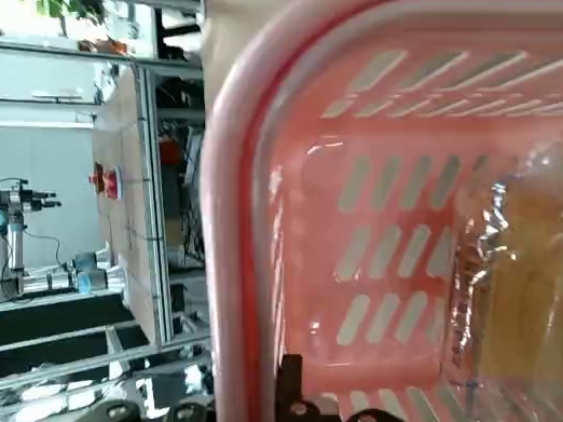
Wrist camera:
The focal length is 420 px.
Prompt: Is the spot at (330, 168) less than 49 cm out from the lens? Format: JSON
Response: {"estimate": true}

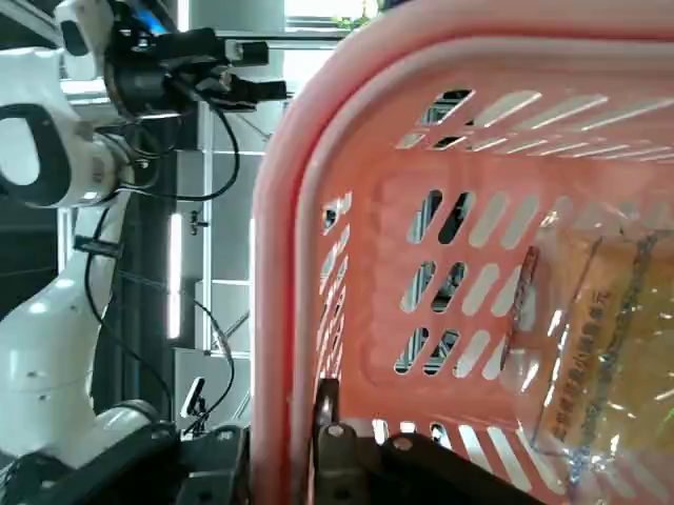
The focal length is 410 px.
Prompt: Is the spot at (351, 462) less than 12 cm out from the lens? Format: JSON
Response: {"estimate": true}

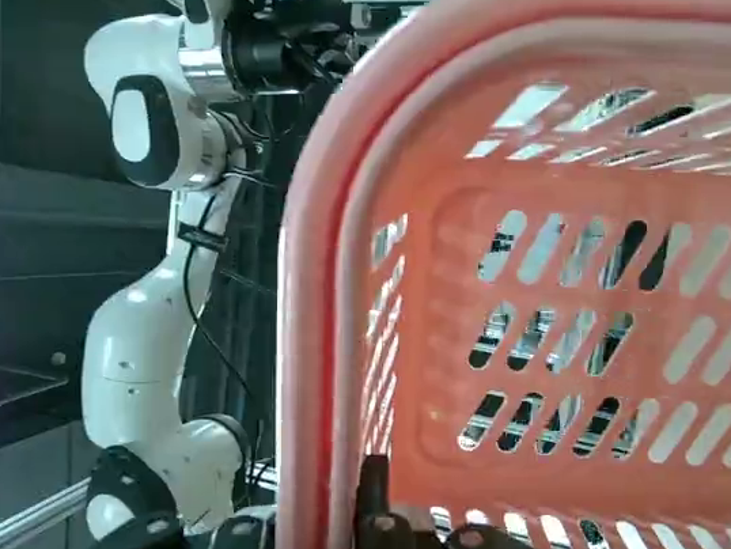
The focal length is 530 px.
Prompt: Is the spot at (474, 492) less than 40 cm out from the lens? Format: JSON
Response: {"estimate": true}

